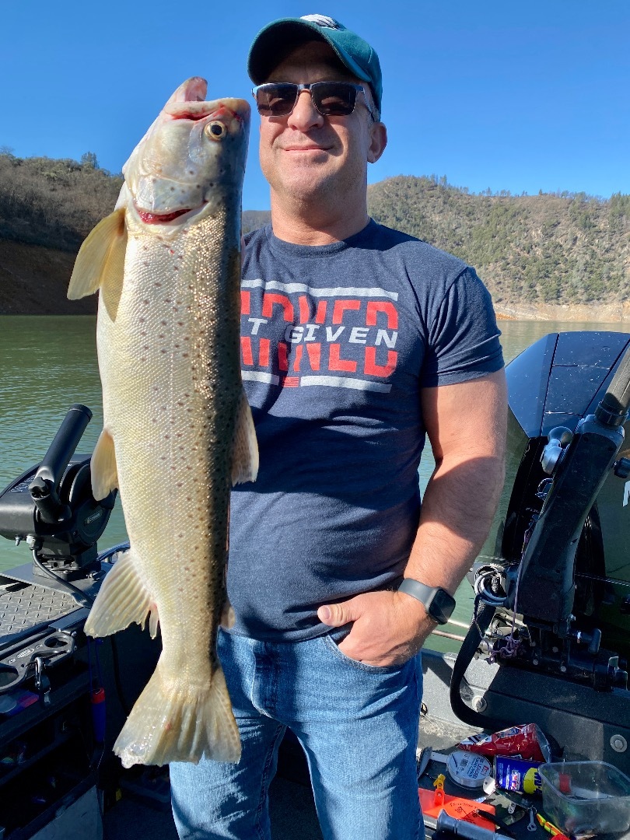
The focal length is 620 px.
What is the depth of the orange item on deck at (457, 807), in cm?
265.0
